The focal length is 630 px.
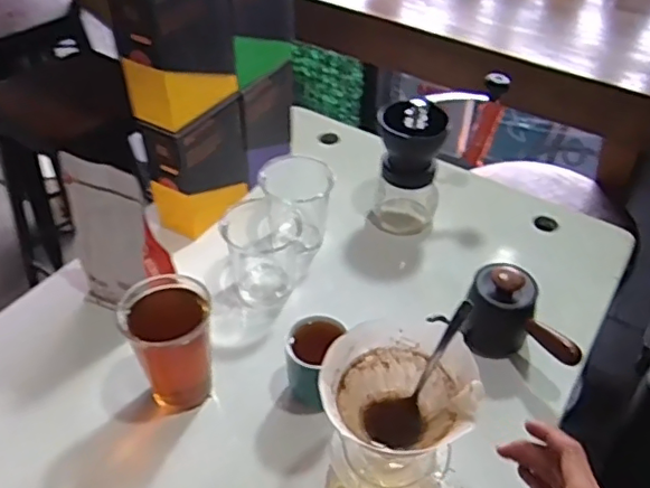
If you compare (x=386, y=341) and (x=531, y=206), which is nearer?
(x=386, y=341)

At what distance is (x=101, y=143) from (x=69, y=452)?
0.940m

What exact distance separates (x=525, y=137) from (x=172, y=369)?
1.606 meters

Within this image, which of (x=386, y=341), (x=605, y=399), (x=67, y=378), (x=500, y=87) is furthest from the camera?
(x=605, y=399)

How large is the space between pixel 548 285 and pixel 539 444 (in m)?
0.381

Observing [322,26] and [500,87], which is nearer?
[500,87]

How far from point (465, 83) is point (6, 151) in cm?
99.1

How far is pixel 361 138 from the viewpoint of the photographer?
101.1cm

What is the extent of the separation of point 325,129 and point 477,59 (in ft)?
0.829

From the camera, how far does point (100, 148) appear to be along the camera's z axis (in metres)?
1.394

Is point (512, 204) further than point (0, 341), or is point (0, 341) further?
point (512, 204)

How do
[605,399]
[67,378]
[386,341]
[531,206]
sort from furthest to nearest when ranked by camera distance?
1. [605,399]
2. [531,206]
3. [67,378]
4. [386,341]

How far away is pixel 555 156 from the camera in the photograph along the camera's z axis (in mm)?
1924

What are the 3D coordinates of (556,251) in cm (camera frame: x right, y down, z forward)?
(31.2, 1.0, 82.6)

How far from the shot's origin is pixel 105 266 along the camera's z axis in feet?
2.332

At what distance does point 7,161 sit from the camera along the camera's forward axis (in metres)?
1.403

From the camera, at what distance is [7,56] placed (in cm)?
158.3

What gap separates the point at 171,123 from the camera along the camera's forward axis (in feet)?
2.320

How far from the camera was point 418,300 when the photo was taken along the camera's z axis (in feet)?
2.683

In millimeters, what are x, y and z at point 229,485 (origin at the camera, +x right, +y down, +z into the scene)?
(-88, 224, 586)

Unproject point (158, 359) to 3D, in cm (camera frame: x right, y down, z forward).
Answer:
(-15.3, 10.7, 58.8)

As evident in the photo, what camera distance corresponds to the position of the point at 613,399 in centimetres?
139.6

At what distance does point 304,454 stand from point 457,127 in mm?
1105
